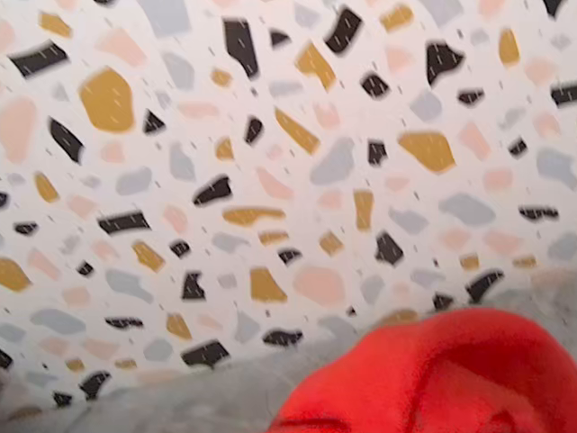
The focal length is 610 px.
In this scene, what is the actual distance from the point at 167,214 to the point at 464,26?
368mm

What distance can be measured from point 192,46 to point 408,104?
0.212 metres

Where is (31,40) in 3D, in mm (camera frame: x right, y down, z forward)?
(-235, -159, 608)

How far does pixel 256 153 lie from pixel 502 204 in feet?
0.864

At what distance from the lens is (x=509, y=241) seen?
646mm

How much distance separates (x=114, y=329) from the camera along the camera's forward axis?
0.798 meters

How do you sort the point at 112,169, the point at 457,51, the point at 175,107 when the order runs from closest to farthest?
the point at 457,51, the point at 175,107, the point at 112,169

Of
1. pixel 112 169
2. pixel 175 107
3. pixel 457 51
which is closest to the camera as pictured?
pixel 457 51

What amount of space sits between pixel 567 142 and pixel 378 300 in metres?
0.276

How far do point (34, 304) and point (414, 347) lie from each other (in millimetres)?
762

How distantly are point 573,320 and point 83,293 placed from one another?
1.787 feet

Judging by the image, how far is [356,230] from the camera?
2.204 feet

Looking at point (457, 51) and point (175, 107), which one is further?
point (175, 107)

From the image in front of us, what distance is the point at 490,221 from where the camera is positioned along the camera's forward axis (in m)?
0.636

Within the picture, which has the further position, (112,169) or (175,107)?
(112,169)

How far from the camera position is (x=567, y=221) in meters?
0.618

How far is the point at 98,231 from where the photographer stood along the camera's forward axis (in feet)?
2.372

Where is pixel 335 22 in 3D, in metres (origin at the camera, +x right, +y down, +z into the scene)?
(0.044, -0.168, 0.546)

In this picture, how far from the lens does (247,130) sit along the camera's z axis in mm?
625

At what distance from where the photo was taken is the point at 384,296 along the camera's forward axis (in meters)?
0.713

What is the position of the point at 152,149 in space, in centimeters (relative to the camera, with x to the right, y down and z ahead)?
(-13.3, -6.8, 65.5)

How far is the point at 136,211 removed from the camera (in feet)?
2.296
